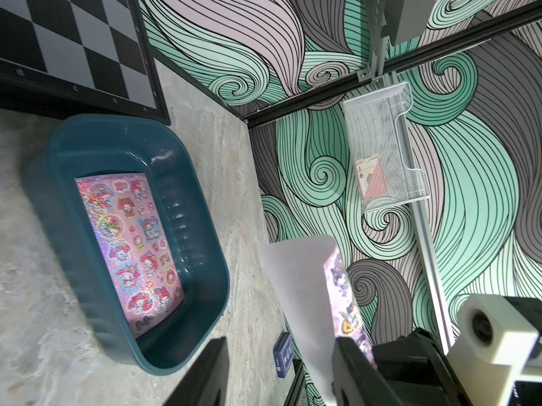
1. Vertically, in the tool's frame, how far is it from the tool tip's line to the chessboard seen at (67, 48)? Round it.
Up: 5 inches
2. To aim at the shallow dark teal plastic tub seen at (98, 144), where should the TCP go, across and up or down? Round it.
Left: 8 inches / up: 1 inch
3. which way to nudge the arm for the purple sticker sheet seen at (116, 196), left or right
Left
4. left or right to line up w/ the chessboard seen at (67, 48)?
Left
5. Depth estimate for the chessboard seen at (67, 48), please. Round it.
9 inches
